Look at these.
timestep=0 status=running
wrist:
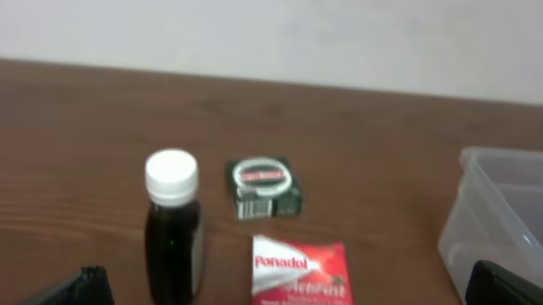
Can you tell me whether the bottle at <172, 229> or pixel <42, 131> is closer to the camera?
bottle at <172, 229>
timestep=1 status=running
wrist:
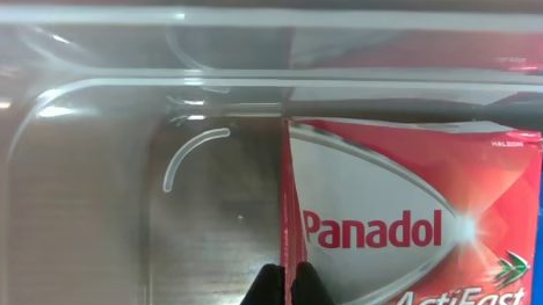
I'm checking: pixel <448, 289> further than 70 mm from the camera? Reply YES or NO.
YES
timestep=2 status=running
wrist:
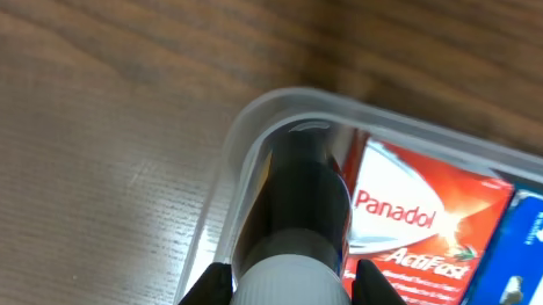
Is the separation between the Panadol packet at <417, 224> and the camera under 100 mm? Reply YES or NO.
NO
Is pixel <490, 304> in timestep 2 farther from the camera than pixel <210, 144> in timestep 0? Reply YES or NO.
NO
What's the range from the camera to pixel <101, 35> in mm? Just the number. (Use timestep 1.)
126
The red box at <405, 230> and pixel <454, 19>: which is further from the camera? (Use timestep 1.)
pixel <454, 19>
